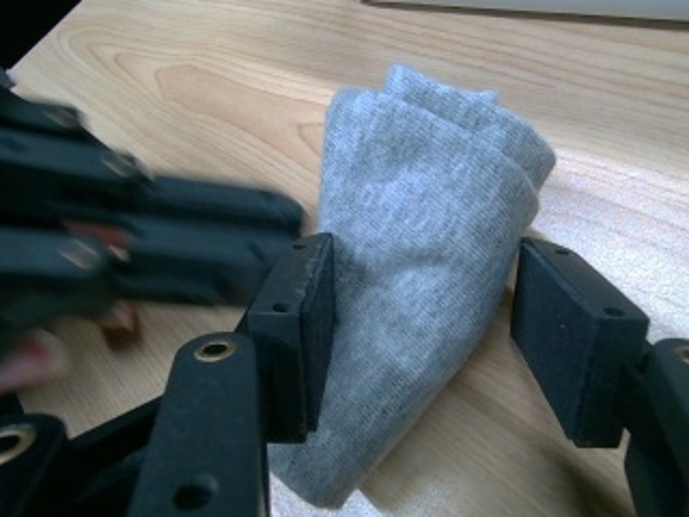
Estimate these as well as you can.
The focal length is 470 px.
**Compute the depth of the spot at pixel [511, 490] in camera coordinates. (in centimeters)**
I'd estimate 9 centimeters.

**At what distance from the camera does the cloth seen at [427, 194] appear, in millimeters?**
The depth is 81 millimeters.

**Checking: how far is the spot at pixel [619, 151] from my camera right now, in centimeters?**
The camera is 11 centimeters from the spot at pixel [619, 151].

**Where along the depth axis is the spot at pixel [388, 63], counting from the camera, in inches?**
Its depth is about 7 inches.

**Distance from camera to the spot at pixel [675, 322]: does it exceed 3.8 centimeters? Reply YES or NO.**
YES

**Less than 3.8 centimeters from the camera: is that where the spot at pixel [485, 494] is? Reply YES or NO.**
NO

